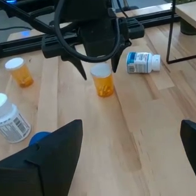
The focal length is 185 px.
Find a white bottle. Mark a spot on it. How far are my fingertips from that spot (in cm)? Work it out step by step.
Where the fingertips would meet: at (134, 126), depth ≈ 10.9 cm
White bottle: at (143, 63), depth ≈ 44.5 cm
Ahead = object depth - fingertip depth = 44.5 - 10.9 = 33.6 cm
Right of the fingertips ≈ 5.4 cm
Down from the fingertips ≈ -9.5 cm
Total distance = sqrt(ahead^2 + right^2 + down^2) = sqrt(33.6^2 + 5.4^2 + (-9.5)^2) = 35.3 cm
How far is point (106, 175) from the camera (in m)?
0.297
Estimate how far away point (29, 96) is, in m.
0.451
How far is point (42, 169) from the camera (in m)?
0.061
